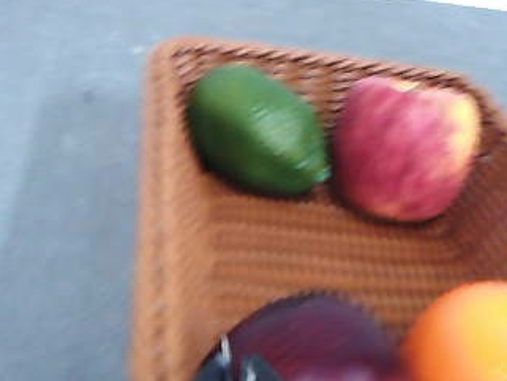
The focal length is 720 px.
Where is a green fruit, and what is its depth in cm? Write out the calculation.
Pixel: (259, 128)
Edges: (189, 91), (329, 177)
Size in pixels = √((329 - 189)² + (177 - 91)²) = 164 px
Physical size ≈ 8.5 cm
Depth = focal length × physical size / size in pixels = 720 × 8.5 / 164 = 37.3 cm
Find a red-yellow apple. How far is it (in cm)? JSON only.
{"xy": [405, 147], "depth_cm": 33.8}
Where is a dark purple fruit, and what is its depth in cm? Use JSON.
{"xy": [326, 373], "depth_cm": 20.8}
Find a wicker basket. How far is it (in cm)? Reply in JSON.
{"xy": [152, 302], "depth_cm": 22.7}
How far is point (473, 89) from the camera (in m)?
0.411
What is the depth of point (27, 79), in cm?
46.5
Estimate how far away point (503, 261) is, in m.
0.338
